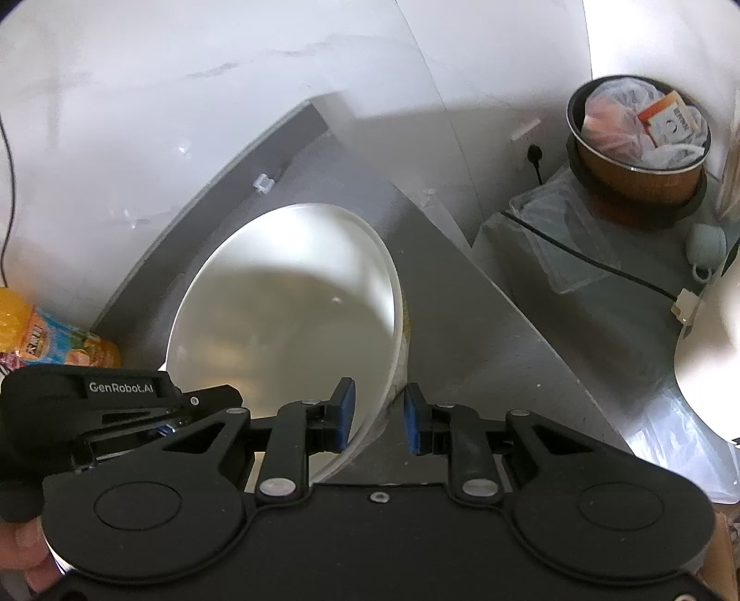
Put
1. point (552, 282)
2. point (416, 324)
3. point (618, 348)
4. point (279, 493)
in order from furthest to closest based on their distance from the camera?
point (552, 282), point (618, 348), point (416, 324), point (279, 493)

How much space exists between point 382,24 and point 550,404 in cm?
44.8

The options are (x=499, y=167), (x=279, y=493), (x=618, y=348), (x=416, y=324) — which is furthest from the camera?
(x=499, y=167)

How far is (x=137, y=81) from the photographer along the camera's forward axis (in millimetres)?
240

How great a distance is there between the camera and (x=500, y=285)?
54.7cm

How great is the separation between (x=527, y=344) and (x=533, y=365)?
14 mm

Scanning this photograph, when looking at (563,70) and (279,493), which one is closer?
(279,493)

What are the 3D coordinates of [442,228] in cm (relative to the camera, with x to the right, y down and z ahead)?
(10.7, -13.5, 58.6)

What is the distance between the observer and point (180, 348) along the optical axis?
175mm

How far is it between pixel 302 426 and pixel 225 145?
39.5 centimetres

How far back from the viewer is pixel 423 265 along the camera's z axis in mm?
252

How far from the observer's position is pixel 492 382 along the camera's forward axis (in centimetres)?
19.6

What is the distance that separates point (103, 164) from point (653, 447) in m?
0.809

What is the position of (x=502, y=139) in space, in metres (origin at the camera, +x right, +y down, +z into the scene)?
(0.228, -0.310, 0.561)

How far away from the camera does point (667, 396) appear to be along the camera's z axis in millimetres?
327

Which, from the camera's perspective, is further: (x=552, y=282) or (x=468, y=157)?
(x=468, y=157)

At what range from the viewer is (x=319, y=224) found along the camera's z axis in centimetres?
17.6

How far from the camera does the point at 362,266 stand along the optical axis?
18.2 cm

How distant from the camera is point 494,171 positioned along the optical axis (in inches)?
24.02

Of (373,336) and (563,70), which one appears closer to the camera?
(373,336)

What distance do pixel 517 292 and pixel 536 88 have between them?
15.44 inches

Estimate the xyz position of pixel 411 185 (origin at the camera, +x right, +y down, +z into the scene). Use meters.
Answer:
(0.051, -0.199, 0.546)

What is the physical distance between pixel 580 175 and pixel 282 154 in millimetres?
436
